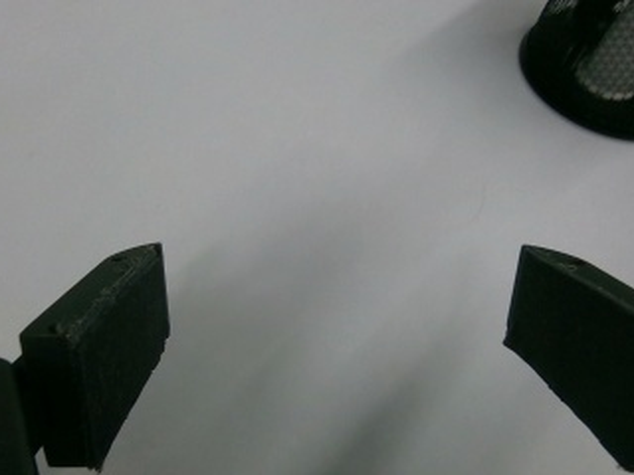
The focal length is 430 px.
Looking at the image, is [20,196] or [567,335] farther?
[20,196]

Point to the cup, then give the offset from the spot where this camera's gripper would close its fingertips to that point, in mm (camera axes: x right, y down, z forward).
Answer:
[625,68], offset (115, -74, 57)

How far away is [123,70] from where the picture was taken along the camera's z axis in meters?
0.185

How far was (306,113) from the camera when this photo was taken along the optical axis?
0.180 meters

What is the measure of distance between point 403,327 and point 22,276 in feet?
0.417

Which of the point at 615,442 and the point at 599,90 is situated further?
the point at 599,90

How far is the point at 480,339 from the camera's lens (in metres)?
0.142

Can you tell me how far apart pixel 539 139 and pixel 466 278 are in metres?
0.076

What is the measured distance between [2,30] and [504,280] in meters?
0.242

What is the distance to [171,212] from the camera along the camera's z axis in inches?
6.04

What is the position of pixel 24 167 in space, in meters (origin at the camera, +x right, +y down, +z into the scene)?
(-0.111, -0.027, 0.158)

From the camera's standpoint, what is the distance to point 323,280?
5.77 inches

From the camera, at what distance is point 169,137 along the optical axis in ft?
0.555

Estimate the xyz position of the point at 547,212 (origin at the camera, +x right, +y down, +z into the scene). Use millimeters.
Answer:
(87, -9, 165)

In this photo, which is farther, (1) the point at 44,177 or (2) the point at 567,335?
(1) the point at 44,177

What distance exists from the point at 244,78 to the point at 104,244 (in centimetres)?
9.4

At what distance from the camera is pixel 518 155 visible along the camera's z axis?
0.178 metres

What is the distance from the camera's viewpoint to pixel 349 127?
0.585 feet
